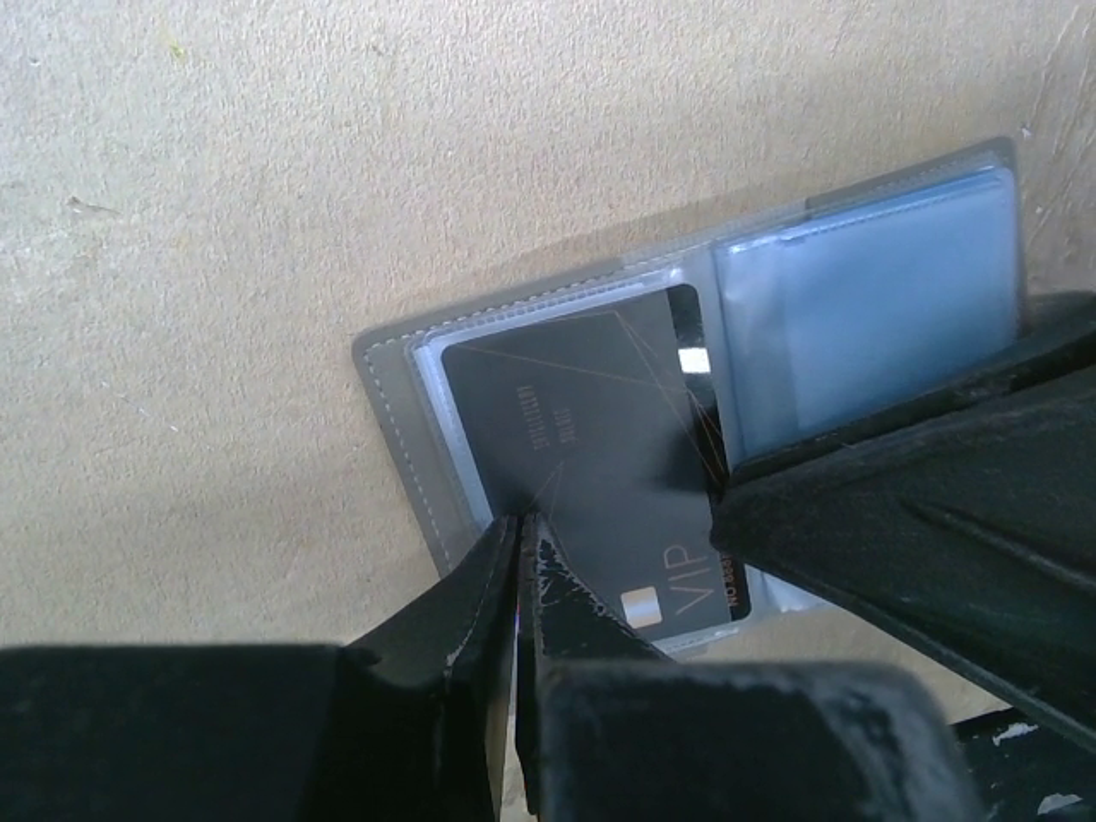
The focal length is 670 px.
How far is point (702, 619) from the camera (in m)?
0.17
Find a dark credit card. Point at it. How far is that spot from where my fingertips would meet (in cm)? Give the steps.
Where the fingertips would meet: pixel (519, 529), depth ≈ 14.8 cm
Dark credit card: pixel (588, 406), depth ≈ 14.5 cm
Forward = object depth - fingertip depth = 14.5 - 14.8 = -0.3 cm
Right of the fingertips ≈ 1.5 cm
Down from the fingertips ≈ -2.7 cm
Distance = sqrt(forward^2 + right^2 + down^2) = sqrt((-0.3)^2 + 1.5^2 + (-2.7)^2) = 3.1 cm
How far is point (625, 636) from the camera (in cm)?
8.1
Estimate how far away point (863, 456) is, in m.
0.12
